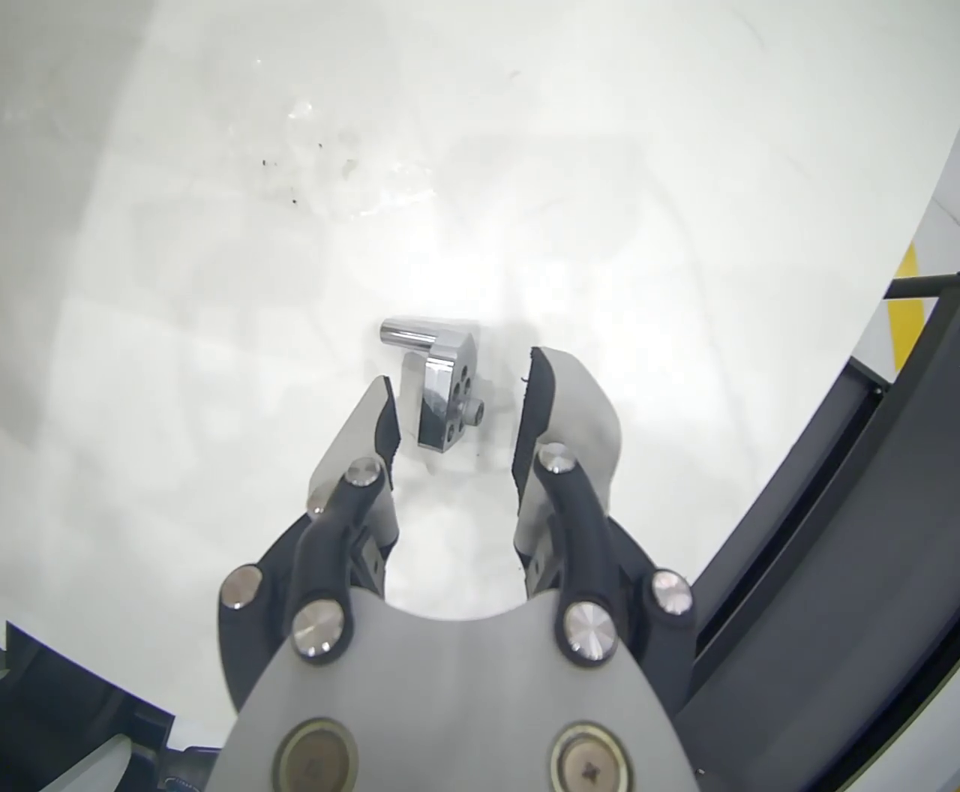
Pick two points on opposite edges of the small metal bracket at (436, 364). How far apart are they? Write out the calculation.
True size ≈ 4.3 cm
Endpoints: (421, 322), (462, 435)
Size in pixels = √((462 - 421)² + (435 - 322)²) = 120 px
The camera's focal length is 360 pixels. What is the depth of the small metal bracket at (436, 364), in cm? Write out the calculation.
Depth = focal length · true size / size in pixels = 360 · 4.3 / 120 = 12.9 cm
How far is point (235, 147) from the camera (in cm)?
12.3
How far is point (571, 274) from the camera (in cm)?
12.9
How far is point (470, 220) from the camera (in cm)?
12.6
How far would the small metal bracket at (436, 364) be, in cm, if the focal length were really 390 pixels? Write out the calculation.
Depth = focal length · true size / size in pixels = 390 · 4.3 / 120 = 14.0 cm
